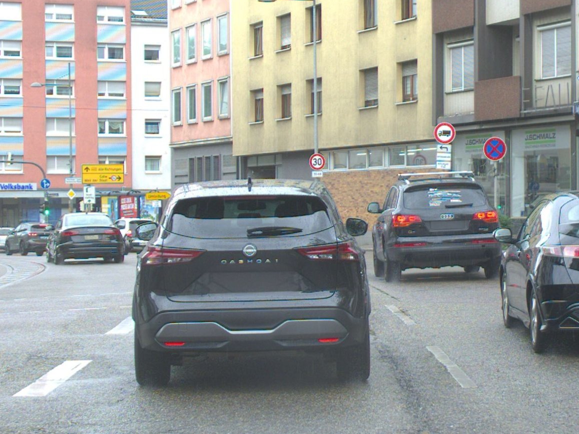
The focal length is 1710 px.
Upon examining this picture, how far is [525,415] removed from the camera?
1163 cm

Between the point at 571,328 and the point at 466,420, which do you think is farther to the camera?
the point at 571,328

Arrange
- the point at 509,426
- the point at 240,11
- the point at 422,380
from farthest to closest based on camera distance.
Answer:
the point at 240,11 > the point at 422,380 > the point at 509,426

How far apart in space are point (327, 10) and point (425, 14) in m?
9.24

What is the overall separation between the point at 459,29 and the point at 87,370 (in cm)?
4037

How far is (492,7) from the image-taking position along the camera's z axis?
5212 centimetres

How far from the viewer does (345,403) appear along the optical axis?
1234 cm

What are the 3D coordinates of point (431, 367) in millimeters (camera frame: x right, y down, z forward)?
(1225, 1289, 14745)

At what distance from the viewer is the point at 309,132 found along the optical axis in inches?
2647

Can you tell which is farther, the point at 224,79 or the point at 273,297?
the point at 224,79

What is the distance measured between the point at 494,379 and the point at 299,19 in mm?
56557

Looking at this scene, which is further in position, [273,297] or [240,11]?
[240,11]

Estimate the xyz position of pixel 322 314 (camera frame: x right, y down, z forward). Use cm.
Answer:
(23, 70, 1230)

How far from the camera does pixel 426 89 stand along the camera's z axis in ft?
189

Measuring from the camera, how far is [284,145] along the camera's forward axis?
6993 cm

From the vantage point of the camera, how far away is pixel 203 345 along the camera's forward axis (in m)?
12.3

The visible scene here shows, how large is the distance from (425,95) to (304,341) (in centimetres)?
4576

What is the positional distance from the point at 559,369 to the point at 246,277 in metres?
3.31

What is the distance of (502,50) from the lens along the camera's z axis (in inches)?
2055

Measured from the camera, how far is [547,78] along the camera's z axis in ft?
162

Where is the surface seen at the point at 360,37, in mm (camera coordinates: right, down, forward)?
(2585, -6470, 62275)

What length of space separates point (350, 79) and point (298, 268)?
51.2 m

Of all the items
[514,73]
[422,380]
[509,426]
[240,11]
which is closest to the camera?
[509,426]
